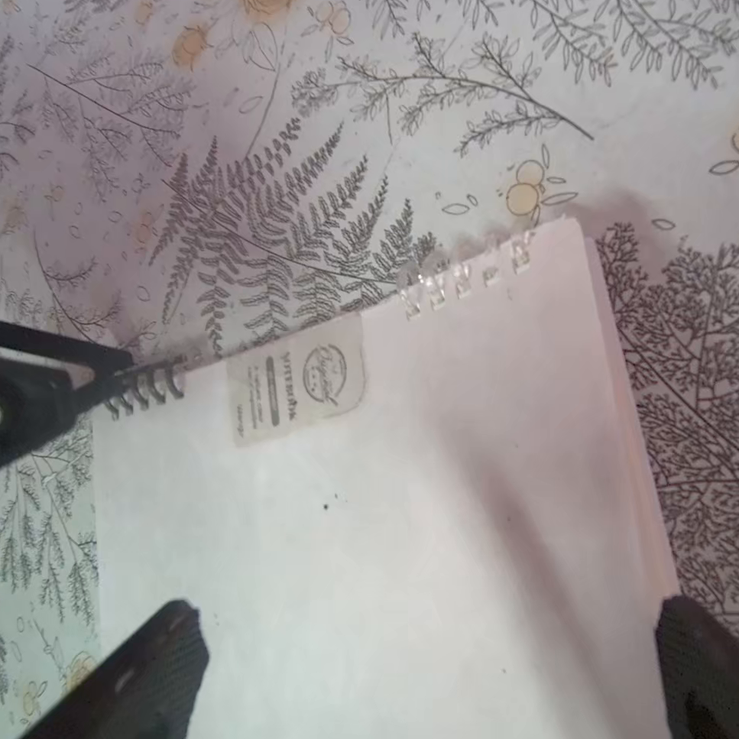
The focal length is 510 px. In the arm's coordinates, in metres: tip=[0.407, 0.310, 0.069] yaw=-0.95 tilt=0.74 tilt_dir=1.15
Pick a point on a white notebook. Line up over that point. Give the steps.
White notebook: pixel (414, 554)
Spot straight below the gripper: (504, 567)
Error right in the picture ≈ -0.027 m
Error up in the picture ≈ 0.001 m
Picture right, in the arm's axes = (cos(yaw), sin(yaw)) = (cos(-0.95), sin(-0.95)) = (0.582, -0.813)
Picture up, in the arm's axes = (-sin(yaw), cos(yaw)) = (0.813, 0.582)
Move = error right * picture right + error up * picture up = -0.027 * (0.582, -0.813) + 0.001 * (0.813, 0.582) = (-0.015, 0.023) m
New position = tip + move = (0.407, 0.310) + (-0.015, 0.023) = (0.392, 0.333) m
Distance to move = sqrt((-0.015)^2 + 0.023^2) = 0.027 m
Already lined up (within 0.02 m)? 0.027 >= 0.02, so no
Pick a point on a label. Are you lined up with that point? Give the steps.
Label: pixel (297, 382)
Spot straight below the gripper: (504, 567)
Error right in the picture ≈ -0.076 m
Error up in the picture ≈ 0.050 m
Picture right, in the arm's axes = (cos(yaw), sin(yaw)) = (cos(-0.95), sin(-0.95)) = (0.582, -0.813)
Picture up, in the arm's axes = (-sin(yaw), cos(yaw)) = (0.813, 0.582)
Move = error right * picture right + error up * picture up = -0.076 * (0.582, -0.813) + 0.050 * (0.813, 0.582) = (-0.004, 0.091) m
New position = tip + move = (0.407, 0.310) + (-0.004, 0.091) = (0.403, 0.401) m
Distance to move = sqrt((-0.004)^2 + 0.091^2) = 0.091 m
Lined up (within 0.02 m)? 0.091 >= 0.02, so no
